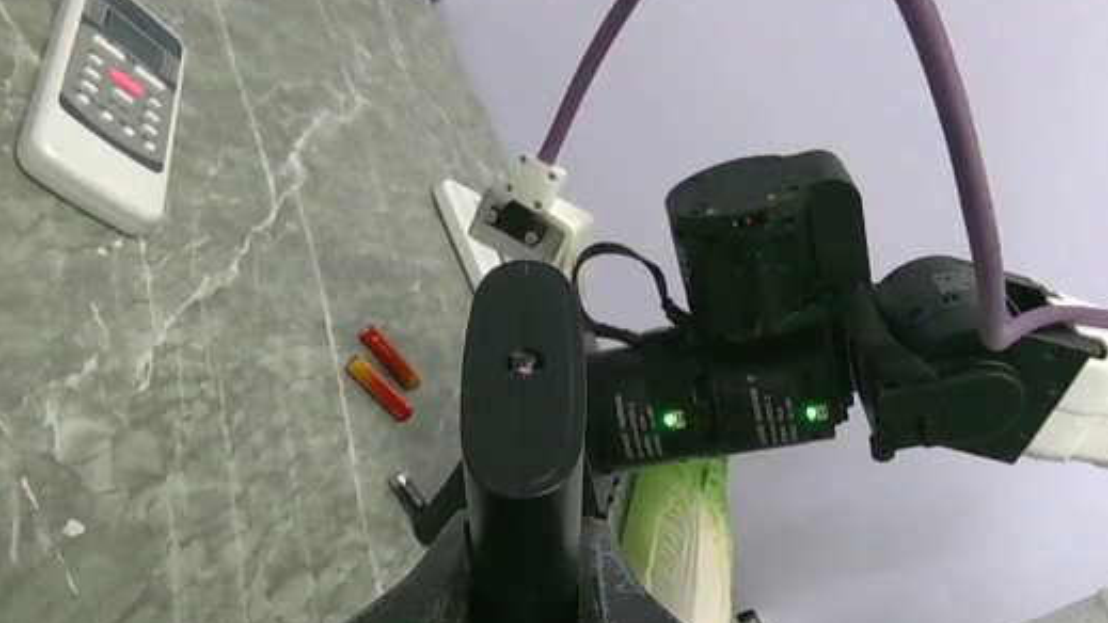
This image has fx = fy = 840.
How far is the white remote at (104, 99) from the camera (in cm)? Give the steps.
Real span: about 5.6 cm
Edge pixels: (38, 80), (174, 120)
Apparent span = sqrt((174 - 38)^2 + (120 - 80)^2) = 142 px
Depth = focal length * real span / apparent span = 840 * 5.6 / 142 = 33.1 cm
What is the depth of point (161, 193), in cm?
34.7
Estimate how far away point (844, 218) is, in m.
0.305
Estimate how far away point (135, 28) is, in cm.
37.9
